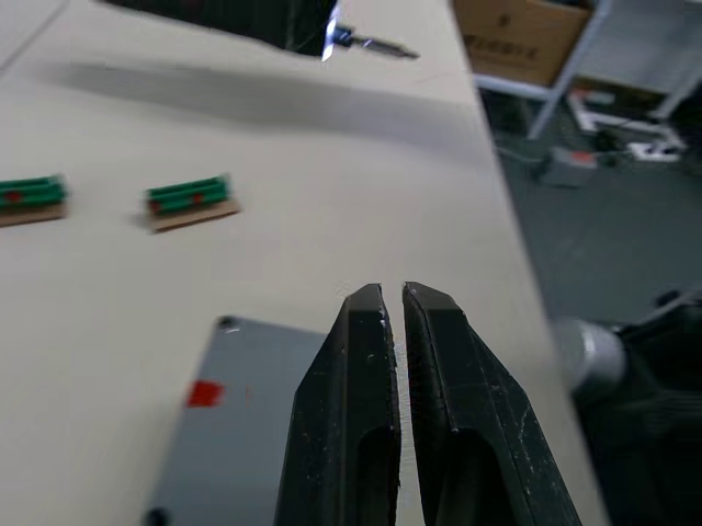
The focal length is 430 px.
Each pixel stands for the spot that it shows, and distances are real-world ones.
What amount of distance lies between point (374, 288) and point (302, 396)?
3.1cm

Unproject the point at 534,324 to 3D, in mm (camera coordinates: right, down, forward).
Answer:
(115, 38, 271)

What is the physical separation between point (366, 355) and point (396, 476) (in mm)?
18

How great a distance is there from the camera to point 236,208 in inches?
10.82

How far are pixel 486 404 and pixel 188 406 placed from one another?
12.0 centimetres

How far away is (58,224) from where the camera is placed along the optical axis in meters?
0.26

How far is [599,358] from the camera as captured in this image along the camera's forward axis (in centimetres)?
39.1

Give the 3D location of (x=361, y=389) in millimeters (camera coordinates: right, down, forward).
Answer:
(1, 18, 63)

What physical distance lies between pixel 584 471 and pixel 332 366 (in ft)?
0.69

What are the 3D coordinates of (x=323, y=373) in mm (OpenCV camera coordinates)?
(-4, 17, 69)

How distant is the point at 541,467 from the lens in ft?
0.18

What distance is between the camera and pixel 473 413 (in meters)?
0.06

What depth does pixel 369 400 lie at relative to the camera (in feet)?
0.20

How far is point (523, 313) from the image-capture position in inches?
10.82

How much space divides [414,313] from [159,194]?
211mm

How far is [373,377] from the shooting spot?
65mm

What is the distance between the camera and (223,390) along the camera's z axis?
154 mm

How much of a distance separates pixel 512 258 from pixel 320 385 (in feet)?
0.87
